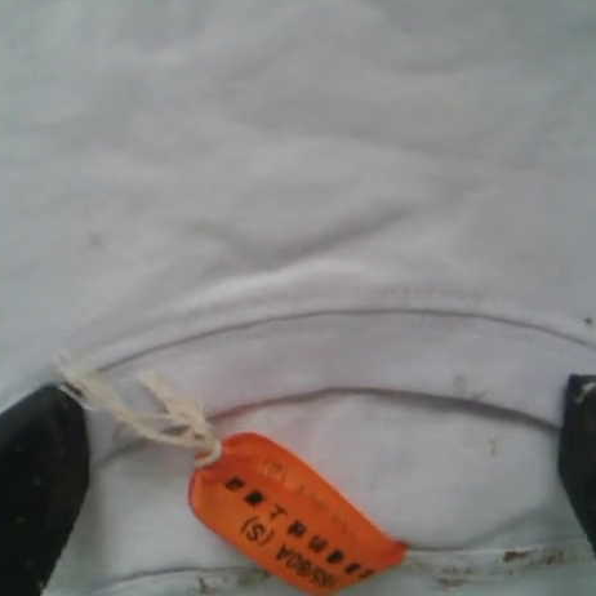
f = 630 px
- How should the TCP move vertically in its camera image, up or down, to point straight at the orange neck tag?
= down
